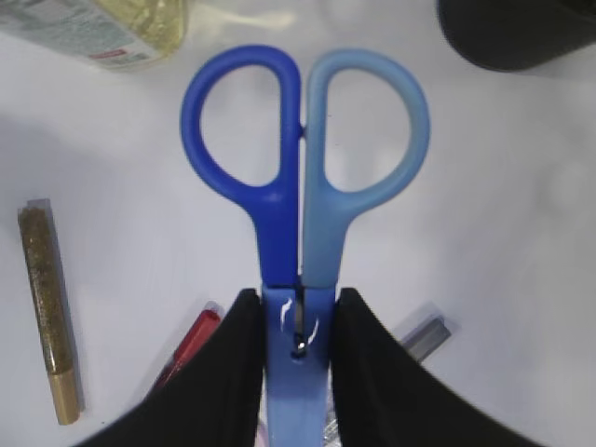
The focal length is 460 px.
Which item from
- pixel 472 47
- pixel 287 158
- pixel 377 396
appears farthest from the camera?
pixel 472 47

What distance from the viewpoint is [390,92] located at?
0.253 meters

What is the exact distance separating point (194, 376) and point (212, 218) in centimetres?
19.5

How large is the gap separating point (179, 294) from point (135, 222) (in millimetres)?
51

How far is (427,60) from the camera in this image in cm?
25.0

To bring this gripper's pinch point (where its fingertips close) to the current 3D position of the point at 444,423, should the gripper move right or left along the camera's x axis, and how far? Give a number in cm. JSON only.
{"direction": "right", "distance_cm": 2.1}

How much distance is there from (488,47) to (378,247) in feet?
0.386

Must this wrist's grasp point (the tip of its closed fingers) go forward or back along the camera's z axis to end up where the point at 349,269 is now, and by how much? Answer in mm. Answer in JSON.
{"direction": "forward", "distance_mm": 146}

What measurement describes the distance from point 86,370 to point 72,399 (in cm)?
1.7

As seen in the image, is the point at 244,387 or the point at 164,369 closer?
the point at 244,387

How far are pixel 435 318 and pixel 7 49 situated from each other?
0.291 m

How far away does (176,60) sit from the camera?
0.259 m

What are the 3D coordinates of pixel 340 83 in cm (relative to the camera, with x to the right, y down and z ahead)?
(2.2, -6.8, 25.5)

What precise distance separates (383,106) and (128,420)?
0.721 feet

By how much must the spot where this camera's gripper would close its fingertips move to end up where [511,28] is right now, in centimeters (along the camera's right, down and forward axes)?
(8.8, -9.8, 6.8)

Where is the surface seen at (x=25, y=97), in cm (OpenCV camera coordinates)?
(-15.9, -6.3, 26.7)

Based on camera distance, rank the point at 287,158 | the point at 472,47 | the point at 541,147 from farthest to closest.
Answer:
1. the point at 541,147
2. the point at 472,47
3. the point at 287,158

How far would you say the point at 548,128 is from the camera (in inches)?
9.86

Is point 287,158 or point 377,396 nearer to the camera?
point 377,396

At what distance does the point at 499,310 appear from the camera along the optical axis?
0.263 m

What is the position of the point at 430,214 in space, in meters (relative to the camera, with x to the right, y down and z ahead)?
(0.074, 0.005, 0.260)

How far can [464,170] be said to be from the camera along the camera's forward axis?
0.840 feet

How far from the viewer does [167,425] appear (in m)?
0.064

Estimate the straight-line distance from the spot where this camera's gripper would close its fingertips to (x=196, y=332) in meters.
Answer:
0.165

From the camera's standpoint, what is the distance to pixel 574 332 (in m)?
0.261

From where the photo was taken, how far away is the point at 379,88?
25.4 cm

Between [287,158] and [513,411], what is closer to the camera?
[287,158]
